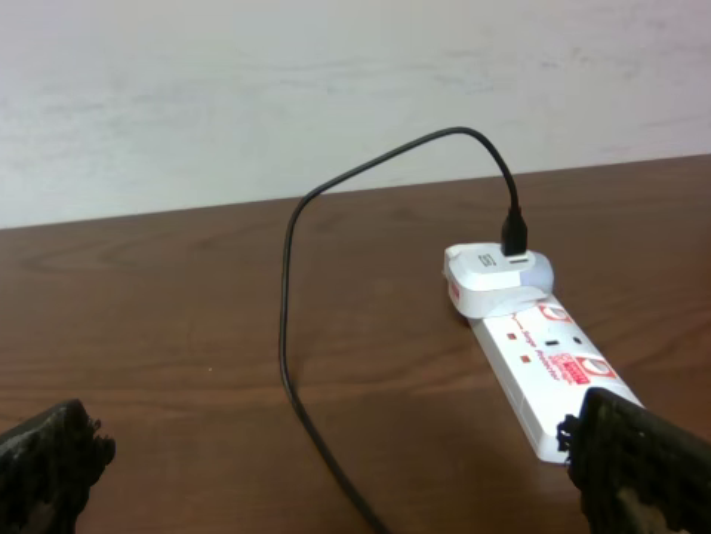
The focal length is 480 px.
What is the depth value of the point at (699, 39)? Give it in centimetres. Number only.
56.7
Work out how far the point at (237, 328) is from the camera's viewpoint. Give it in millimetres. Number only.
388
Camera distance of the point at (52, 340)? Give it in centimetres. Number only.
39.0
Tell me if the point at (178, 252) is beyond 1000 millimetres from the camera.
No.
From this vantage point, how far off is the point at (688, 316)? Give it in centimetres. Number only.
37.3
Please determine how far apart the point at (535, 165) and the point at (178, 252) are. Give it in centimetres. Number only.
45.1
